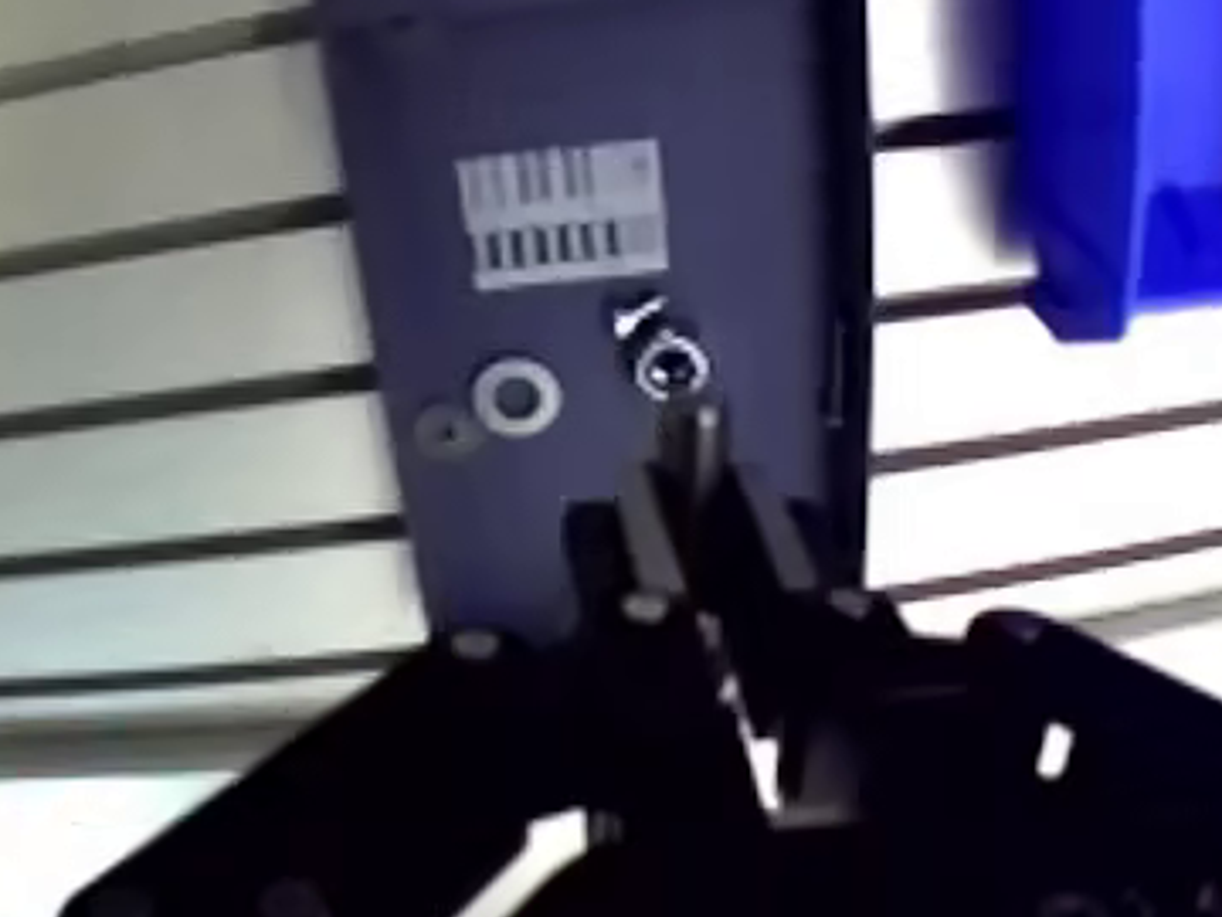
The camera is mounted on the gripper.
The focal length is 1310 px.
The z-distance from the camera to the barcode label is 329 mm.
The camera is separated from the bolt by 343 mm.
In real life, the barcode label is about 51 mm long.
The barcode label measures 35 mm across.
A string stretched from the bolt near column 667, row 358 to the barcode label near column 558, row 212 would measure 49 mm.
